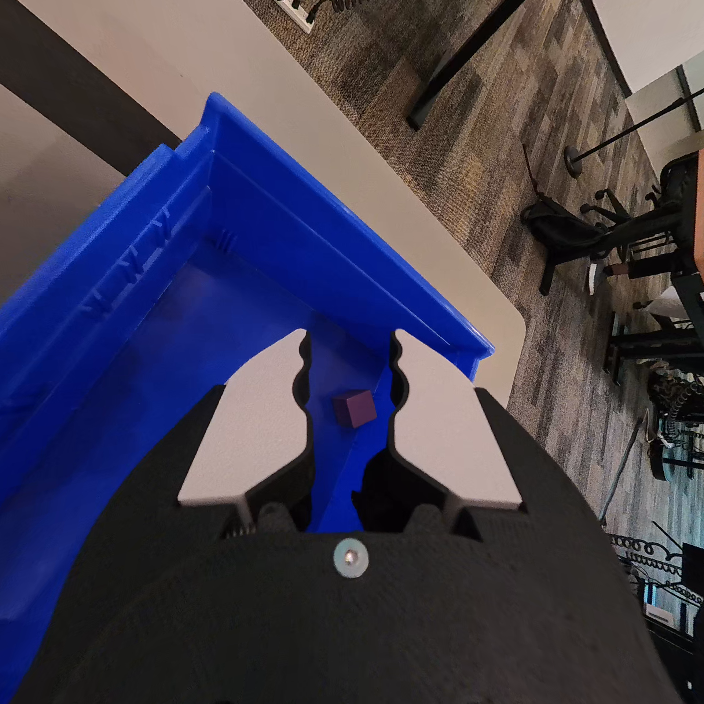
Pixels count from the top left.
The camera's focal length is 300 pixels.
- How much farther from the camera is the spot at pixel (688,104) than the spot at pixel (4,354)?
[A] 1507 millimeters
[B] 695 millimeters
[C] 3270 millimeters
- [C] 3270 millimeters
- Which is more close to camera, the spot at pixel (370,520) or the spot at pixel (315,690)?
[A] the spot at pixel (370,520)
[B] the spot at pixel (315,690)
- [B] the spot at pixel (315,690)
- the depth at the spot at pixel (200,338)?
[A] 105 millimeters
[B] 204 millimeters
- [B] 204 millimeters
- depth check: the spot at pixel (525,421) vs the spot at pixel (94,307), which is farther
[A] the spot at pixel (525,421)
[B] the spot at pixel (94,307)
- [A] the spot at pixel (525,421)
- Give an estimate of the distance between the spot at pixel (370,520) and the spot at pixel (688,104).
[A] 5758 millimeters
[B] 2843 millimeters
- [A] 5758 millimeters
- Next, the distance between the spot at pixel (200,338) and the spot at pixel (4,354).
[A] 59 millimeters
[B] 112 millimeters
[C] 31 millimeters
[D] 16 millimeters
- [B] 112 millimeters
